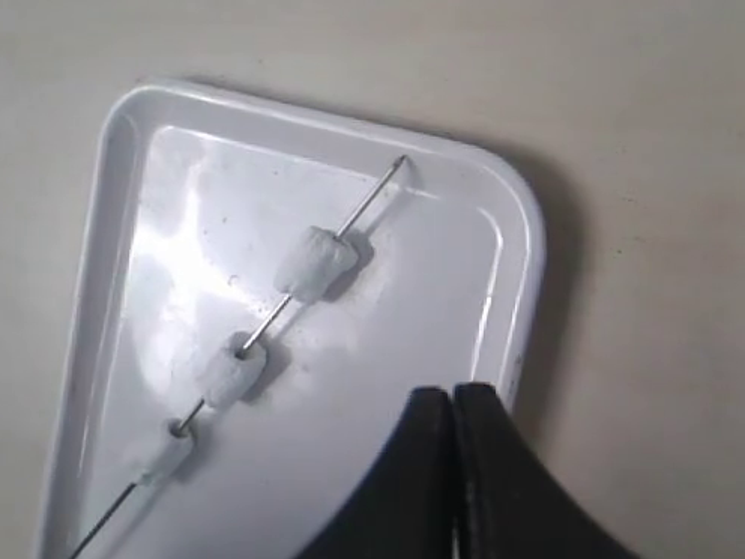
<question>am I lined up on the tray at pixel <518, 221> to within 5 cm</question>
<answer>yes</answer>
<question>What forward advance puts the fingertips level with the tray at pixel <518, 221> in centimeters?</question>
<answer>11.8 cm</answer>
